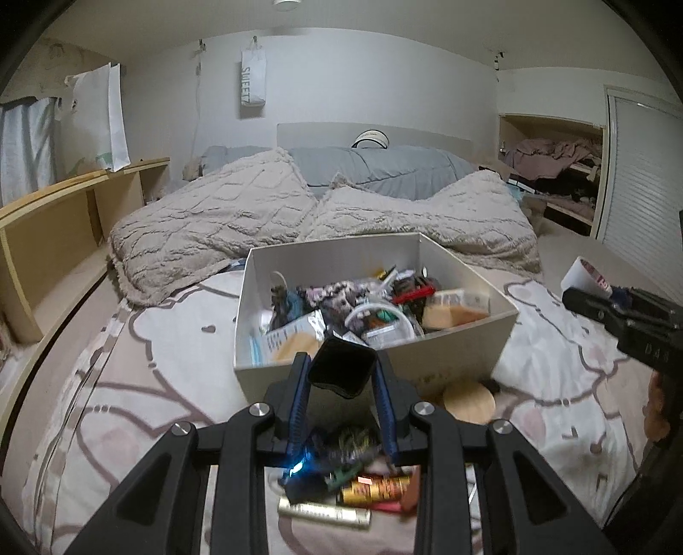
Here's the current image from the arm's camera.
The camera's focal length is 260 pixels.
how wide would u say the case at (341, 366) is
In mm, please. 26 millimeters
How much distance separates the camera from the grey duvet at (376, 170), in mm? That's 936 millimeters.
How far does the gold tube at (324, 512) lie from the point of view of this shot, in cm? 16.6 centimeters, roughly.
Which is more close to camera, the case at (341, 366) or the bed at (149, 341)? The case is closer to the camera.
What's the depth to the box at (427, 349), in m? Maybe 0.228 meters.
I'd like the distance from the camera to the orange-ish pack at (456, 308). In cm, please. I'd say 29.1 centimeters.
